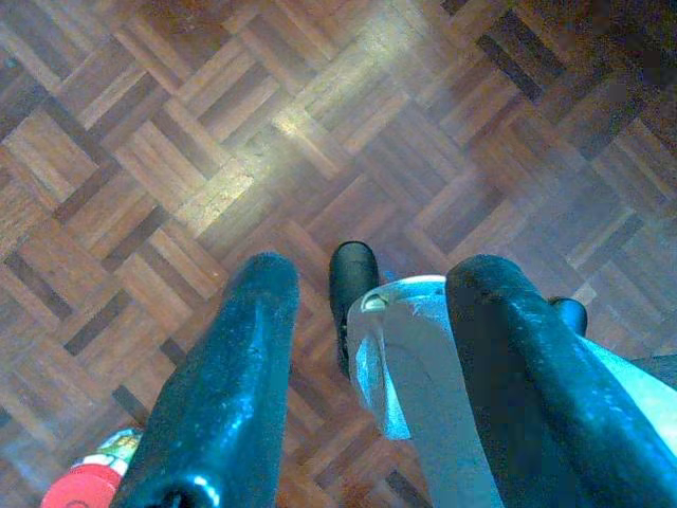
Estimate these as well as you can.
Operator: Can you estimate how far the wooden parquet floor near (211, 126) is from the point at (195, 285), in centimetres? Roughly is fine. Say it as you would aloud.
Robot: Twenty-four centimetres
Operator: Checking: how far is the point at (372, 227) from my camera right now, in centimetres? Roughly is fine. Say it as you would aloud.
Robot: Sixty-four centimetres
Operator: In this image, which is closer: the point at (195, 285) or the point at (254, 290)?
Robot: The point at (254, 290)
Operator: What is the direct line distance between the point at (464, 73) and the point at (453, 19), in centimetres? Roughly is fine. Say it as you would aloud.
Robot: Eight centimetres
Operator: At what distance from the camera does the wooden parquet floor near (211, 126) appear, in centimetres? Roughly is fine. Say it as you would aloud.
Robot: Sixty-four centimetres
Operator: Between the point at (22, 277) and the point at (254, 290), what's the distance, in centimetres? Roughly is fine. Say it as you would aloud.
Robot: Seventy-three centimetres
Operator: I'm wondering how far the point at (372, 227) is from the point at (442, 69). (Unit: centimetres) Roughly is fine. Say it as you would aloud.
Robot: Twenty-six centimetres
